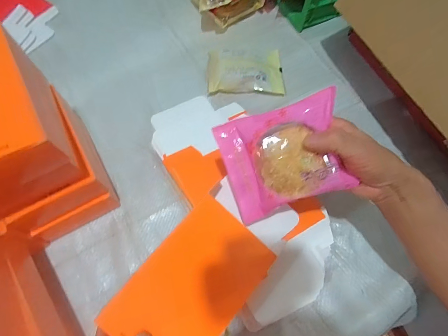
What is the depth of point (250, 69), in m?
0.458
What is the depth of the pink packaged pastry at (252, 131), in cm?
27.6
